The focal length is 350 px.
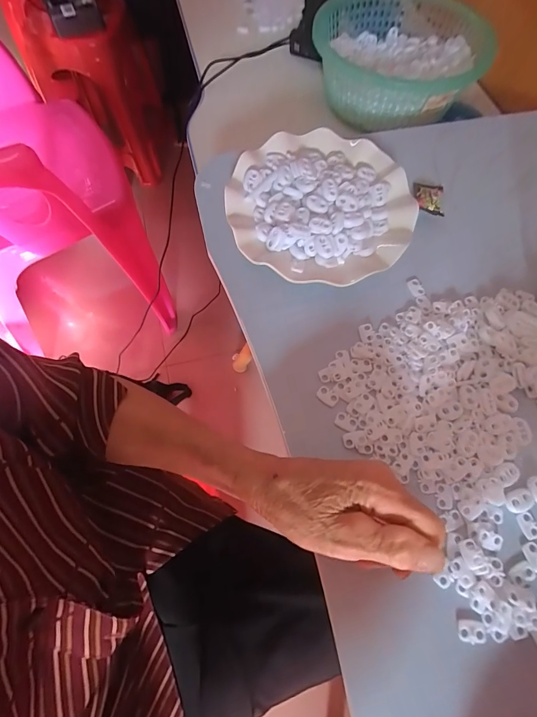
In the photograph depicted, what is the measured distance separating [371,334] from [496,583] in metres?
0.201

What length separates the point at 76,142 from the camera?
3.295 ft

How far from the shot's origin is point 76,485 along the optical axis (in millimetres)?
346

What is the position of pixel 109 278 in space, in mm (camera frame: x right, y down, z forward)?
(-476, -238, 1060)

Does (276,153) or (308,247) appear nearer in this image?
(308,247)

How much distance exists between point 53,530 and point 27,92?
115.4 cm

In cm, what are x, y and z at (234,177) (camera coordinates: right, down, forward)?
(-3.4, -18.0, 34.7)

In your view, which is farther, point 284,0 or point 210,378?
point 210,378

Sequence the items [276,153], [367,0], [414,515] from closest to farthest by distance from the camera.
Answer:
[414,515] < [276,153] < [367,0]

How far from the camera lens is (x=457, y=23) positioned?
0.468 meters

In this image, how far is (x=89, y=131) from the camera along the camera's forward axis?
1000 millimetres

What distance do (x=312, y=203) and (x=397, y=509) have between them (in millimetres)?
265

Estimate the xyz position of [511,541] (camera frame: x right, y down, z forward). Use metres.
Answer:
(0.178, 0.134, 0.260)

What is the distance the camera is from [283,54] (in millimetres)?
545

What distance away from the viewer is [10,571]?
223 mm

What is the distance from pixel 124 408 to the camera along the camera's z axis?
28.5cm

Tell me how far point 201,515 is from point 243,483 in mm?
208

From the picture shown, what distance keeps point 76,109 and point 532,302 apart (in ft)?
3.837

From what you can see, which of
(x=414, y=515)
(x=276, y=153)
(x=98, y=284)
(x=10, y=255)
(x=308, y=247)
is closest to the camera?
(x=414, y=515)

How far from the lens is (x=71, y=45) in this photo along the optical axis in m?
1.018

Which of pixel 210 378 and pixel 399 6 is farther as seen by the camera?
pixel 210 378

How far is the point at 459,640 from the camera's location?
9.34 inches

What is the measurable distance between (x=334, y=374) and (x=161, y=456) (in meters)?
0.156
